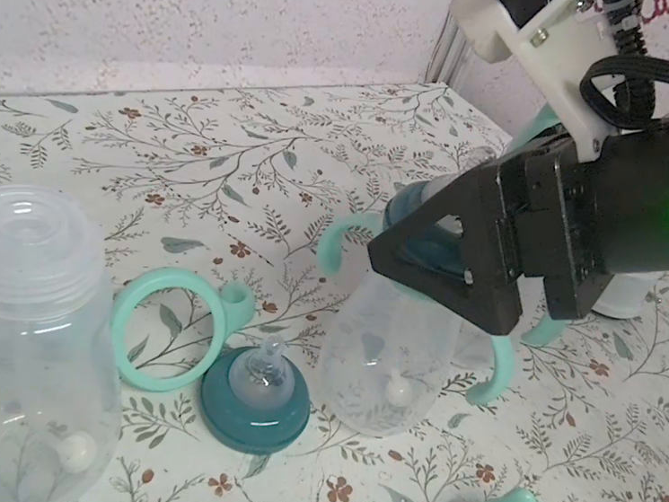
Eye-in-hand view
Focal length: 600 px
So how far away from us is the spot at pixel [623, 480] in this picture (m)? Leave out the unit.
0.411

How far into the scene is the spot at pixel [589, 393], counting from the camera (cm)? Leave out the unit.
46.9

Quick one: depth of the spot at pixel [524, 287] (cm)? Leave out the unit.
26.8

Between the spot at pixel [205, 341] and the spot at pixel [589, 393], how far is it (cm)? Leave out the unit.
30.1

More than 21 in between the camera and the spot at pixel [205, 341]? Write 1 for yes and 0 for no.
0

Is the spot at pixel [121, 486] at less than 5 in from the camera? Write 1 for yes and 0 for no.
0

